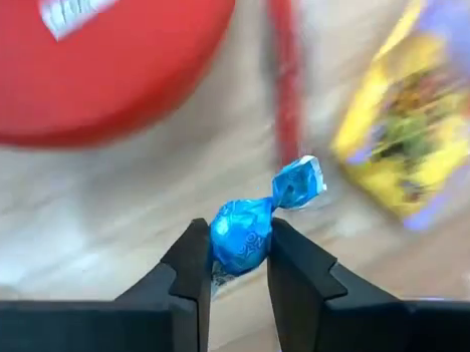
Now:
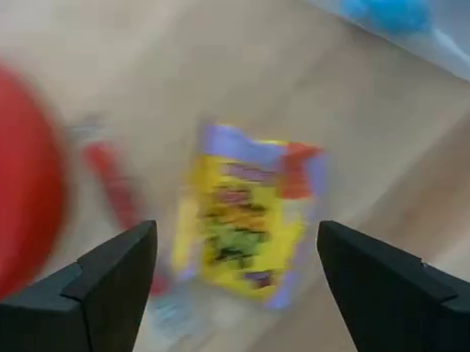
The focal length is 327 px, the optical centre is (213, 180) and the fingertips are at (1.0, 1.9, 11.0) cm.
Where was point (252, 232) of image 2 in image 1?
[428, 136]
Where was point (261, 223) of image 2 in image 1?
[435, 131]
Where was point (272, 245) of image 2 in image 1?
[436, 159]
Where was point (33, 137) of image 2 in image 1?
out of view
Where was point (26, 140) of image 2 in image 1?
out of view
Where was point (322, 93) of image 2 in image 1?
out of view
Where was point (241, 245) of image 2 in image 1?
[414, 147]
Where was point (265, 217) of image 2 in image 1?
[441, 126]
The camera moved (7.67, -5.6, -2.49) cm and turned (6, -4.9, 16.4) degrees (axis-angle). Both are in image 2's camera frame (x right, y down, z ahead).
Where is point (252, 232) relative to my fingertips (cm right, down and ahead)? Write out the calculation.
Match in image 1: (428, 136)
Lens distortion: small
Without the rotation = (428, 136) rotated by (-6, 4.9, -16.4) degrees = (448, 103)
Disparity in x = 448 − 252 = 196 px
Pixels from centre = 448 − 213 = 235 px
Depth = (focal length × move right − pixels from centre × move ahead) / disparity = (327 × 7.67 − 235 × (-2.49)) / 196 = (2508.09 − (-585.15)) / 196 = 3093.24 / 196 = 15.8 cm
Right of the camera = (x − centre x) × depth / focal length = (252 − 213) × 15.8 / 327 = 1.9 cm
Down from the camera = (y − centre y) × depth / focal length = (232 − 180) × 15.8 / 327 = 2.5 cm
From the fingertips = (right, down, depth) − fingertips = (1.9, 2.5, 15.8) − (1.0, 1.9, 11.0) = (0.9, 0.6, 4.8) cm
Between the fingers? no
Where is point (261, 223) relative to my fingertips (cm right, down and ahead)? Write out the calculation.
Match in image 1: (435, 131)
Lens distortion: small
Without the rotation = (435, 131) rotated by (-6, 4.9, -16.4) degrees = (453, 96)
Disparity in x = 453 − 261 = 192 px
Pixels from centre = 453 − 213 = 240 px
Depth = (focal length × move right − pixels from centre × move ahead) / disparity = (327 × 7.67 − 240 × (-2.49)) / 192 = (2508.09 − (-597.6)) / 192 = 3105.69 / 192 = 16.2 cm
Right of the camera = (x − centre x) × depth / focal length = (261 − 213) × 16.2 / 327 = 2.4 cm
Down from the camera = (y − centre y) × depth / focal length = (223 − 180) × 16.2 / 327 = 2.1 cm
From the fingertips = (right, down, depth) − fingertips = (2.4, 2.1, 16.2) − (1.0, 1.9, 11.0) = (1.4, 0.2, 5.2) cm
Between the fingers? no
